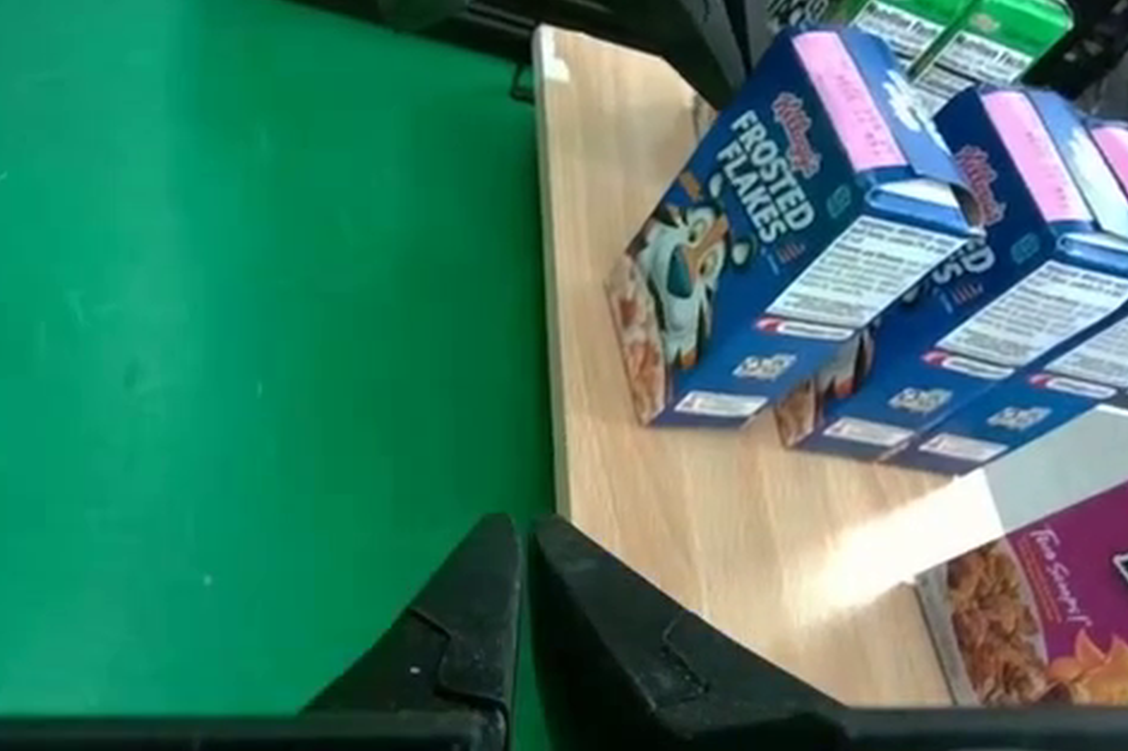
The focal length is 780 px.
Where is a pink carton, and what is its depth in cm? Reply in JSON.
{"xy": [1078, 610], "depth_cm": 23.3}
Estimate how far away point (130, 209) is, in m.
0.332
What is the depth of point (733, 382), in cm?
26.6
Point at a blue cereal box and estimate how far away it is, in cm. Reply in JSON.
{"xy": [812, 212], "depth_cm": 21.3}
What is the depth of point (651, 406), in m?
0.286
